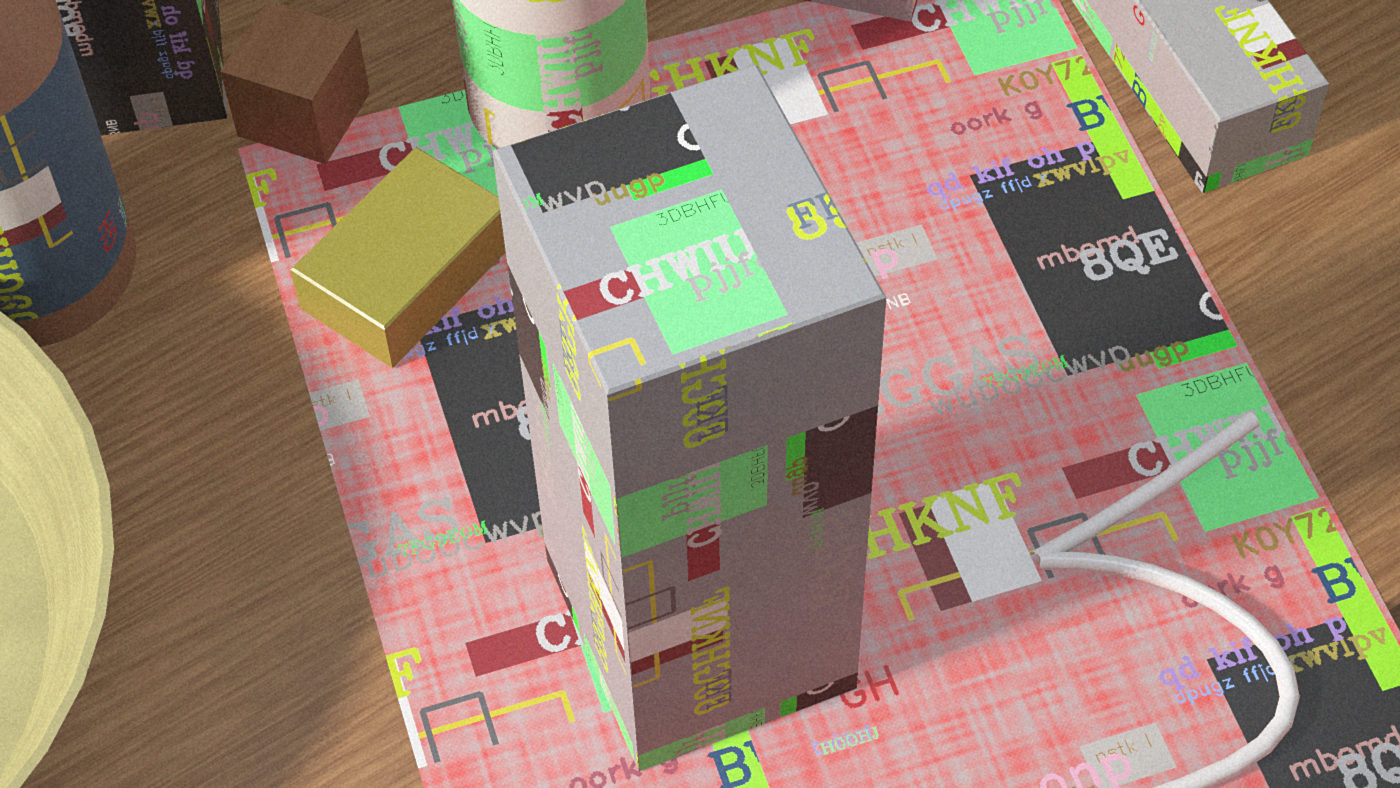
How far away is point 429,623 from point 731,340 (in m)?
0.215

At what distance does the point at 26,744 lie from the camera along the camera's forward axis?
701 millimetres

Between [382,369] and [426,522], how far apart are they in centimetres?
5.7

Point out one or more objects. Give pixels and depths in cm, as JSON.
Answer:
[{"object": "block", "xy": [401, 257], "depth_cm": 78.9}]

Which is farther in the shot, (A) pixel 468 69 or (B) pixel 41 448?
(A) pixel 468 69

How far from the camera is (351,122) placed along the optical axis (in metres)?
0.847

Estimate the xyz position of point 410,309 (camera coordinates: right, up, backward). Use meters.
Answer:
(-0.088, 0.026, -0.783)

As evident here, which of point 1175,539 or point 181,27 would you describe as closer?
point 1175,539

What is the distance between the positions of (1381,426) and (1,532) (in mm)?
414

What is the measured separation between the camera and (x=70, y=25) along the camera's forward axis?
801 mm

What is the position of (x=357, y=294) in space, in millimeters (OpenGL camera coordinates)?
(-104, 30, -782)

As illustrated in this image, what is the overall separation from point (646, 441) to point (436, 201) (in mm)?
244

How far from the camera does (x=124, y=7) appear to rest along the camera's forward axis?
798mm

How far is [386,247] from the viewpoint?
0.792 meters

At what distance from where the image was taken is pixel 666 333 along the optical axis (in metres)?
0.565

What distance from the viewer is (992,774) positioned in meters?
0.715

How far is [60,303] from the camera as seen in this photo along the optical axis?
31.01 inches

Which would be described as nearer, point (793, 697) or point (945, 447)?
point (793, 697)
